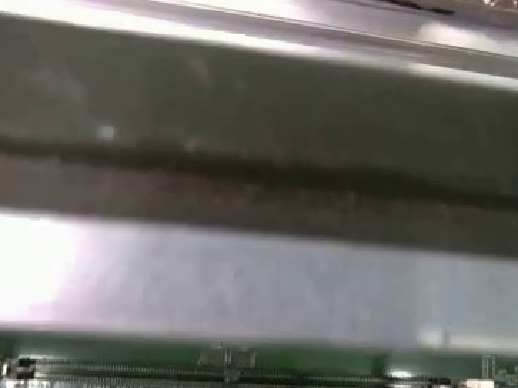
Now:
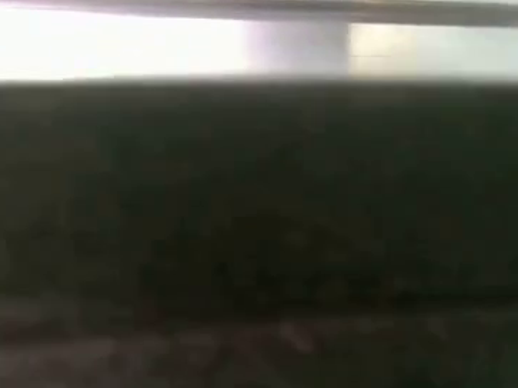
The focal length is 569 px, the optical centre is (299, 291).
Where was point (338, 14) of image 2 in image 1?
[399, 53]
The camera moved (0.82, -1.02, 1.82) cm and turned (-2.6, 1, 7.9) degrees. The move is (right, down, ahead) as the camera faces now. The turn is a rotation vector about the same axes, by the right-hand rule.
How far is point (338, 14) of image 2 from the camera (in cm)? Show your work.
Match in image 1: (399, 53)
Lens distortion: small
Without the rotation = (399, 53) rotated by (2.6, -1, -7.9) degrees = (355, 12)
Disparity in x = 355 - 338 = 17 px
Pixels from centre = 355 - 299 = 56 px
Depth = (focal length * move right - pixels from centre * move ahead) / disparity = (569 * 0.82 - 56 * 1.82) / 17 = (466.58 - 101.92) / 17 = 364.66 / 17 = 21.5 cm
